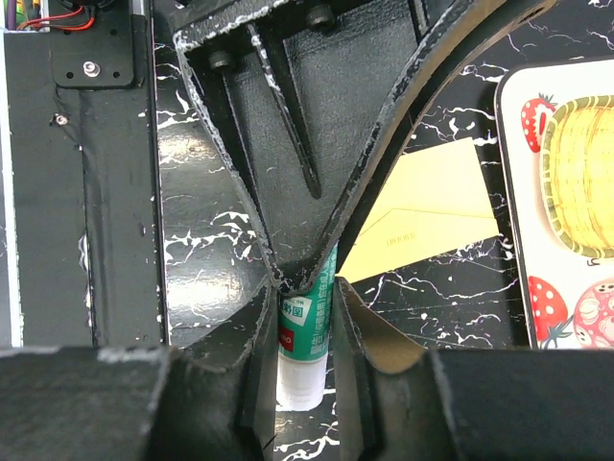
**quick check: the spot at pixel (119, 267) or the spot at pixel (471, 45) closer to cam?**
The spot at pixel (471, 45) is nearer.

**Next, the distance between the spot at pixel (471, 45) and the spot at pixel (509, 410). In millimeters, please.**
I get 113 millimetres.

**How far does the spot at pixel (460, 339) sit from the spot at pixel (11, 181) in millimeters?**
Roughly 462 millimetres in a straight line.

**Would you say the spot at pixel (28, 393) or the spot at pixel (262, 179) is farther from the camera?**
the spot at pixel (262, 179)

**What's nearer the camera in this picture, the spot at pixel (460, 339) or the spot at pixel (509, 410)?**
The spot at pixel (509, 410) is in front.

